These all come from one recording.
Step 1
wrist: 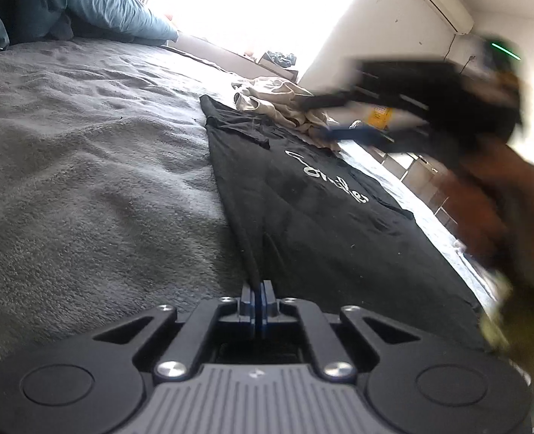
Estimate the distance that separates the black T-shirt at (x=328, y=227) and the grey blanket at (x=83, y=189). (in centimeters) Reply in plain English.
Going straight from the black T-shirt at (x=328, y=227) to the grey blanket at (x=83, y=189) covers 24.5 centimeters.
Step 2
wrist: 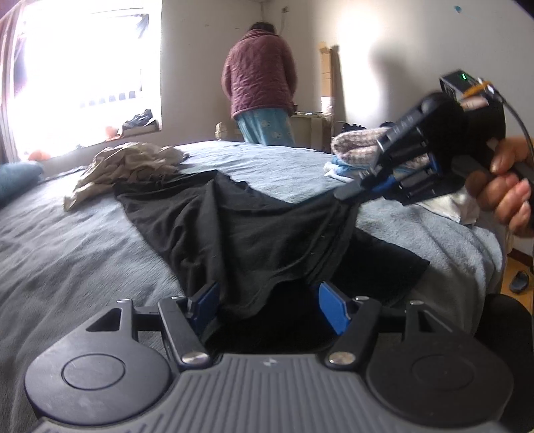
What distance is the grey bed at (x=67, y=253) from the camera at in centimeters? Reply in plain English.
Looking through the camera, the grey bed at (x=67, y=253) is about 28.0 centimeters away.
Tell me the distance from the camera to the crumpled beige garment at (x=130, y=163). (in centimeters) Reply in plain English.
Along the camera's viewing axis, the crumpled beige garment at (x=130, y=163) is 61.6 centimeters out.
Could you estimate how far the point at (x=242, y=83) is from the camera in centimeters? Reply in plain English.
In this image, the depth of the point at (x=242, y=83) is roughly 125.2 centimeters.
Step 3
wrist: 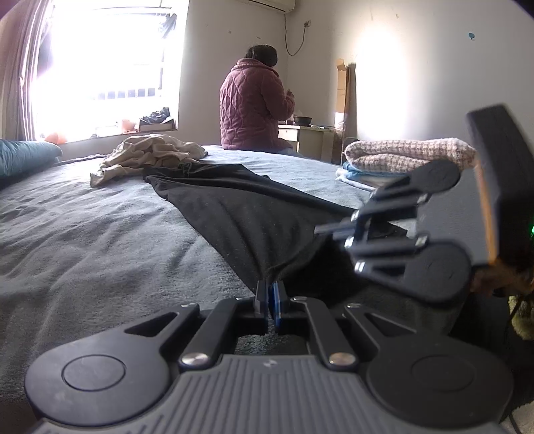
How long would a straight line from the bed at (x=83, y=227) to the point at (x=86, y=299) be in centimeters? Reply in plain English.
The segment joining the bed at (x=83, y=227) and the point at (x=86, y=299) has a length of 18.3 centimeters.
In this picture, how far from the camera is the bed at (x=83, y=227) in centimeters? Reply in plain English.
The estimated depth of the bed at (x=83, y=227) from the camera is 29.0 centimeters.
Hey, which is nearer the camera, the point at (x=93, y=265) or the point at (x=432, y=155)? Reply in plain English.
Checking the point at (x=93, y=265) against the point at (x=432, y=155), the one with less depth is the point at (x=93, y=265).
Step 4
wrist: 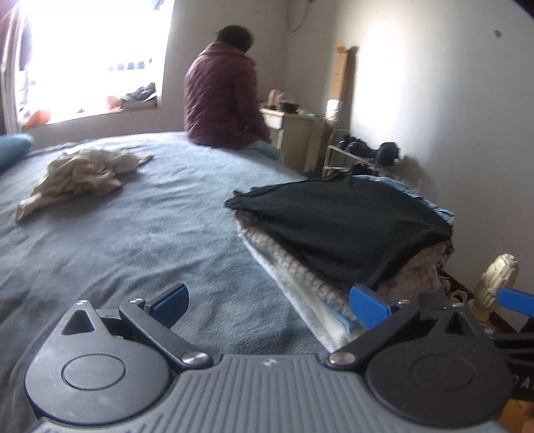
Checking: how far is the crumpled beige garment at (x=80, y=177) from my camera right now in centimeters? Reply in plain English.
The camera is separated from the crumpled beige garment at (x=80, y=177) by 54.2 centimeters.
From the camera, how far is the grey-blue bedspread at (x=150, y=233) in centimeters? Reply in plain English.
The estimated depth of the grey-blue bedspread at (x=150, y=233) from the camera is 47.0 centimeters.
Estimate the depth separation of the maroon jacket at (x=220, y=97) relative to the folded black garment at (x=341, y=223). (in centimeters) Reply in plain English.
The depth of the maroon jacket at (x=220, y=97) exceeds that of the folded black garment at (x=341, y=223) by 82.6 centimeters.
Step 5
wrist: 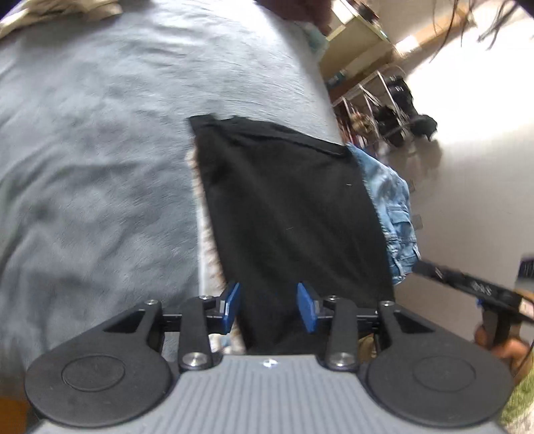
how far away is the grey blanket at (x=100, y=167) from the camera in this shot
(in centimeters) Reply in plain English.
Seen from the camera, the grey blanket at (x=100, y=167) lies at a depth of 28.0 centimeters.
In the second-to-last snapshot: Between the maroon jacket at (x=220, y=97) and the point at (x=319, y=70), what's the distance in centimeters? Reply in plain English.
The actual distance between the maroon jacket at (x=220, y=97) and the point at (x=319, y=70) is close to 110.0 centimeters.
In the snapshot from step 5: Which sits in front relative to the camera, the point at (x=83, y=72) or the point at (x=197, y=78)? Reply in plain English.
Looking at the point at (x=83, y=72) and the point at (x=197, y=78), what sits nearer the lens is the point at (x=83, y=72).
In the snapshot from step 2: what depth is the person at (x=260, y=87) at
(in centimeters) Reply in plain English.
The range from the camera to the person at (x=260, y=87) is 122.4 centimeters.
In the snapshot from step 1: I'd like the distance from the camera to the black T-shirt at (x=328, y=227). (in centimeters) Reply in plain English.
From the lens, the black T-shirt at (x=328, y=227) is about 30.9 centimeters away.
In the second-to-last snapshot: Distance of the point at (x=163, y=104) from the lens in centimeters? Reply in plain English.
The estimated depth of the point at (x=163, y=104) from the camera is 183.2 centimeters.
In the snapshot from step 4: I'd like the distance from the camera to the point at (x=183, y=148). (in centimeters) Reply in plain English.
In camera coordinates, the point at (x=183, y=148) has a depth of 109.7 centimeters.
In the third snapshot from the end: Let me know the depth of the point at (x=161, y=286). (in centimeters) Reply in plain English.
The z-distance from the camera to the point at (x=161, y=286) is 19.6 centimeters.
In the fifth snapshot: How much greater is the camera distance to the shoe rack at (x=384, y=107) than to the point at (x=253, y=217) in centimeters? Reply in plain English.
The camera's distance to the shoe rack at (x=384, y=107) is greater than its distance to the point at (x=253, y=217) by 97.3 centimeters.
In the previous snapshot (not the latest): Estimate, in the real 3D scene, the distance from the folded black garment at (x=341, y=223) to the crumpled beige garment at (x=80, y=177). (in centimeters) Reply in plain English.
Between the folded black garment at (x=341, y=223) and the crumpled beige garment at (x=80, y=177), the distance is 68.4 centimeters.
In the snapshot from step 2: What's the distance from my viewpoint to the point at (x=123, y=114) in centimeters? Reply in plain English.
The point at (x=123, y=114) lies at roughly 212.3 centimeters from the camera.
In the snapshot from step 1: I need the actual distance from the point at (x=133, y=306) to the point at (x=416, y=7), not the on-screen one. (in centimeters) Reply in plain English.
The real-world distance between the point at (x=133, y=306) and the point at (x=416, y=7) is approximately 303.6 centimeters.
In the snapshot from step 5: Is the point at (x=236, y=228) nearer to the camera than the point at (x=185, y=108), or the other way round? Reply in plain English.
When the point at (x=185, y=108) and the point at (x=236, y=228) are compared by distance to the camera, the closer is the point at (x=236, y=228).
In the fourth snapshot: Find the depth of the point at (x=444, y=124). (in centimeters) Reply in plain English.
The camera sees the point at (x=444, y=124) at a depth of 105.6 centimeters.
